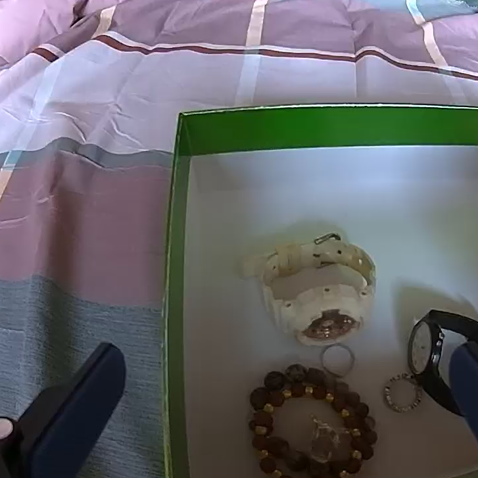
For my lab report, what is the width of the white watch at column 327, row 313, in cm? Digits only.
6.3
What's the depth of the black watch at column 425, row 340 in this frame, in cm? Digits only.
20.2
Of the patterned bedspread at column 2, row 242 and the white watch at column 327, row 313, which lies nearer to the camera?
white watch
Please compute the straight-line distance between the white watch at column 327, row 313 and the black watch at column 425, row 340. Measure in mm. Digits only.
57
